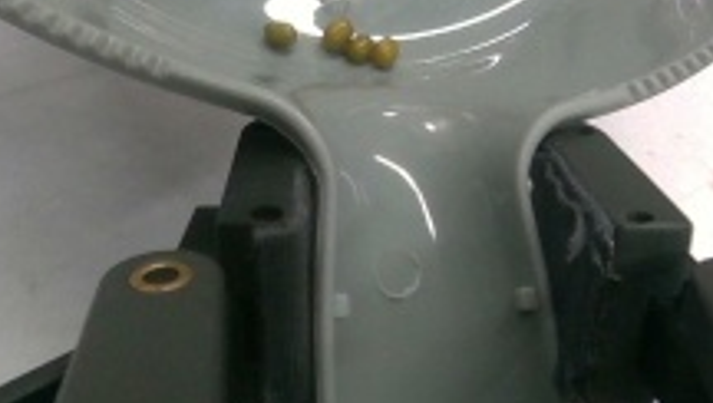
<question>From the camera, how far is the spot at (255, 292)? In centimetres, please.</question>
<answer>About 7cm</answer>
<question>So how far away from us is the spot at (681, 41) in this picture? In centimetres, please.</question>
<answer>About 10cm</answer>
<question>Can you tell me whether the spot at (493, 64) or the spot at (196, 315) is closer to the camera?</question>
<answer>The spot at (196, 315)</answer>
